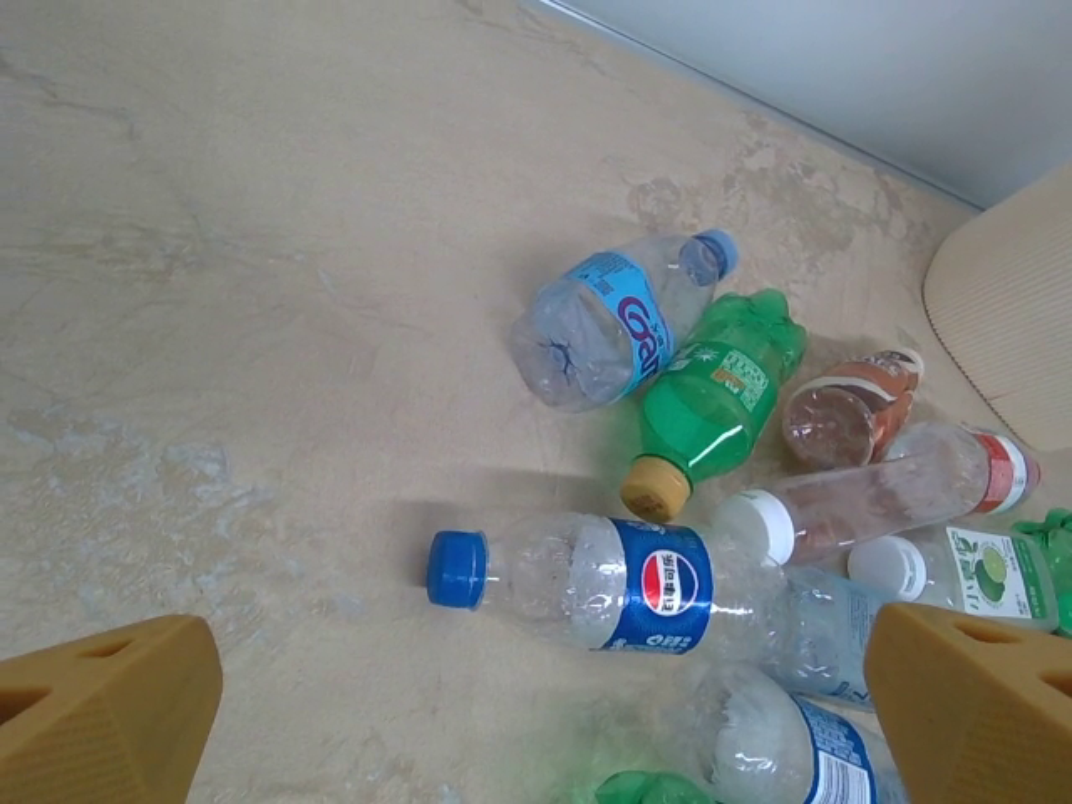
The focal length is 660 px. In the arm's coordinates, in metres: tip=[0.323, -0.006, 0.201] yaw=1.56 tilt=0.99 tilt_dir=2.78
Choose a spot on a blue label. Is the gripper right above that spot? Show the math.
Blue label: pixel (664, 618)
Spot straight below the gripper: (297, 679)
Offset right in the image ~ 0.132 m
Offset up in the image ~ 0.025 m
Image right, in the arm's axes = (cos(yaw), sin(yaw)) = (cos(1.56), sin(1.56)) = (0.011, 1.000)
Image up, in the arm's axes = (-sin(yaw), cos(yaw)) = (-1.000, 0.011)
Move = offset right * image right + offset up * image up = 0.132 * (0.011, 1.000) + 0.025 * (-1.000, 0.011) = (-0.024, 0.132) m
Target = tip + move = (0.323, -0.006) + (-0.024, 0.132) = (0.299, 0.126) m
Distance to move = sqrt((-0.024)**2 + 0.132**2) = 0.134 m
Lined up (within 0.02 m)? 0.134 >= 0.02, so no
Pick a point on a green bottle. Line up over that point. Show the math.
Green bottle: pixel (706, 411)
Spot straight below the gripper: (297, 679)
Offset right in the image ~ 0.166 m
Offset up in the image ~ 0.125 m
Image right, in the arm's axes = (cos(yaw), sin(yaw)) = (cos(1.56), sin(1.56)) = (0.011, 1.000)
Image up, in the arm's axes = (-sin(yaw), cos(yaw)) = (-1.000, 0.011)
Move = offset right * image right + offset up * image up = 0.166 * (0.011, 1.000) + 0.125 * (-1.000, 0.011) = (-0.123, 0.167) m
Target = tip + move = (0.323, -0.006) + (-0.123, 0.167) = (0.200, 0.161) m
Distance to move = sqrt((-0.123)**2 + 0.167**2) = 0.207 m
Lined up to begin with (within 0.02 m)? 0.207 >= 0.02, so no
